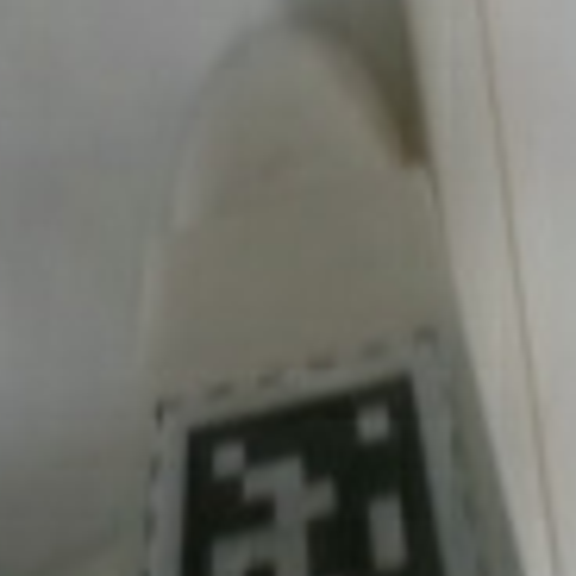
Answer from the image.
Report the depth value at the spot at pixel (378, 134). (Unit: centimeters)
12.2
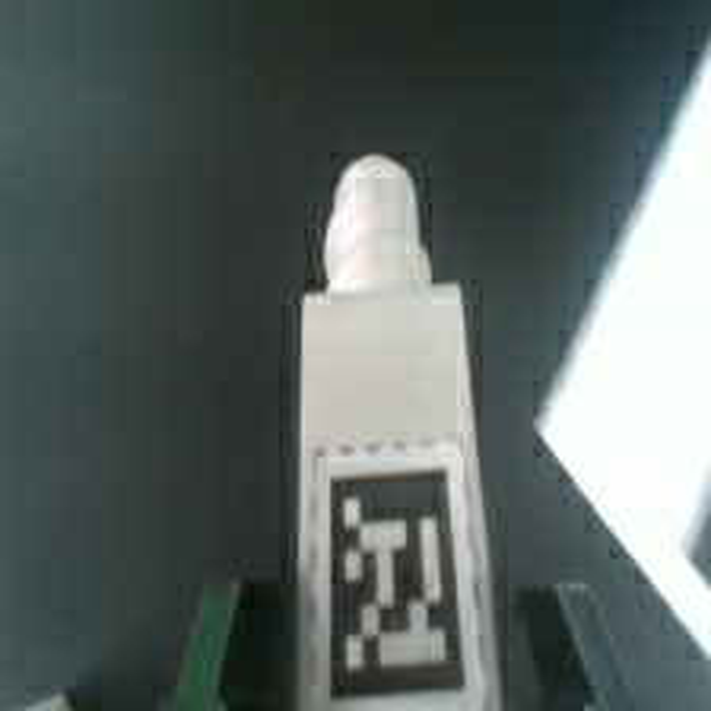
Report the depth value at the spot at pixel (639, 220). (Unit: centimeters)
19.4
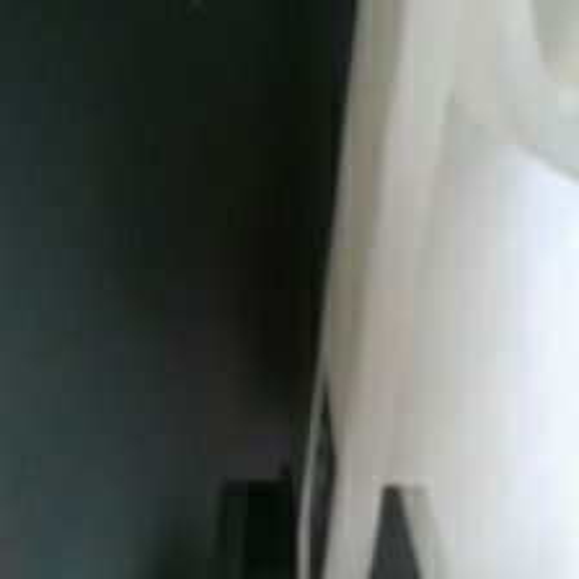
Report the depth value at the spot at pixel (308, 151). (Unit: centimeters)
9.4
